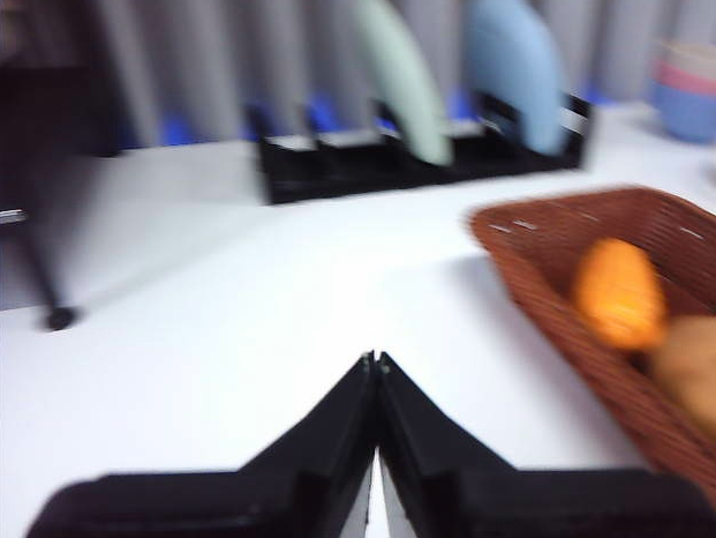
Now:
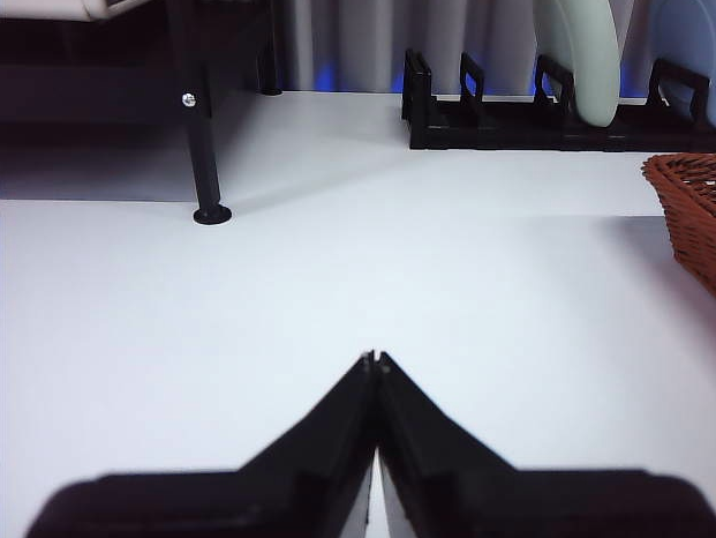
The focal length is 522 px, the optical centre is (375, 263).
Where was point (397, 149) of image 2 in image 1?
[253, 206]
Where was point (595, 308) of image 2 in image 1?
[442, 355]
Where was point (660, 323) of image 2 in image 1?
[495, 360]
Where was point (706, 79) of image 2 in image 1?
[518, 110]
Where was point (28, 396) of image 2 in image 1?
out of view
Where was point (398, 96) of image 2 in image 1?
[249, 145]
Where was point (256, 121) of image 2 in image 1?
[101, 192]
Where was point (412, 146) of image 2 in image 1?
[268, 201]
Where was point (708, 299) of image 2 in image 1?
[533, 327]
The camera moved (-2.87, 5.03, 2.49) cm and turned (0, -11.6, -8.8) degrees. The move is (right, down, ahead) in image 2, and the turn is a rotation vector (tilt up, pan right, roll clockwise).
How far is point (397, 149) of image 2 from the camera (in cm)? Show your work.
Match in image 1: (253, 206)
Lens distortion: small
Without the rotation = (253, 206) rotated by (0, 11.6, 8.8) degrees = (370, 198)
Shift in y = 198 - 149 = 49 px
Pixels from centre = 198 - 263 = -65 px
Depth = (focal length * move down - pixels from centre * move ahead) / shift = (522 * 5.03 - (-65) * 2.49) / 49 = (2625.66 - (-161.85)) / 49 = 2787.51 / 49 = 56.9 cm
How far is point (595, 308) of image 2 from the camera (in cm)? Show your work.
Match in image 1: (442, 355)
Lens distortion: small
Without the rotation = (442, 355) rotated by (0, 11.6, 8.8) degrees = (537, 377)
Shift in y = 377 - 308 = 69 px
Pixels from centre = 377 - 263 = 114 px
Depth = (focal length * move down - pixels from centre * move ahead) / shift = (522 * 5.03 - 114 * 2.49) / 69 = (2625.66 - 283.86) / 69 = 2341.8 / 69 = 33.9 cm
